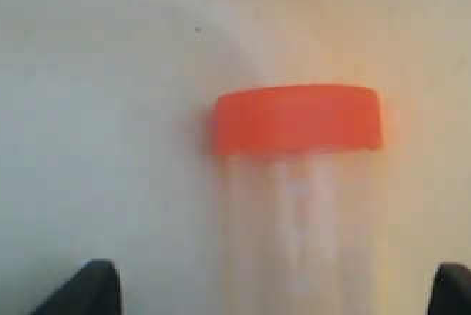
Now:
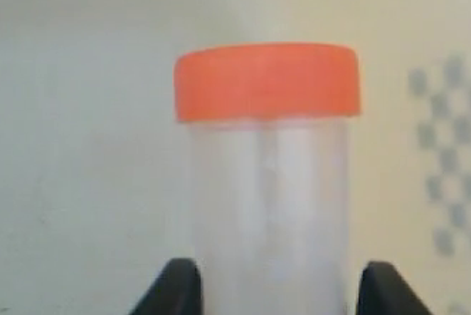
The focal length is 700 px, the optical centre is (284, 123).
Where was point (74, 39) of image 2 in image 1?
[197, 96]
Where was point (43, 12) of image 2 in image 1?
[165, 55]
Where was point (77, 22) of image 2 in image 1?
[203, 75]
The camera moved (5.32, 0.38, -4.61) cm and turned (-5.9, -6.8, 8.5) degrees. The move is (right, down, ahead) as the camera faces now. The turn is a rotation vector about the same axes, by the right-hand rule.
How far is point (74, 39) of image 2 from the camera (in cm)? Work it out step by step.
Match in image 1: (197, 96)
Lens distortion: small
Without the rotation = (197, 96) rotated by (5.9, 6.8, -8.5) degrees = (272, 31)
Parallax in x = 272 - 74 = 198 px
Pixels from centre = 272 - 284 = -12 px
Depth = (focal length * move right - pixels from centre * move ahead) / parallax = (700 * 5.32 - (-12) * (-4.61)) / 198 = (3724 - 55.32) / 198 = 3668.68 / 198 = 18.5 cm
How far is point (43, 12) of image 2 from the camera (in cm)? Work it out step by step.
Match in image 1: (165, 55)
Lens distortion: small
Without the rotation = (165, 55) rotated by (5.9, 6.8, -8.5) degrees = (234, -5)
Parallax in x = 234 - 43 = 191 px
Pixels from centre = 234 - 284 = -50 px
Depth = (focal length * move right - pixels from centre * move ahead) / parallax = (700 * 5.32 - (-50) * (-4.61)) / 191 = (3724 - 230.5) / 191 = 3493.5 / 191 = 18.3 cm
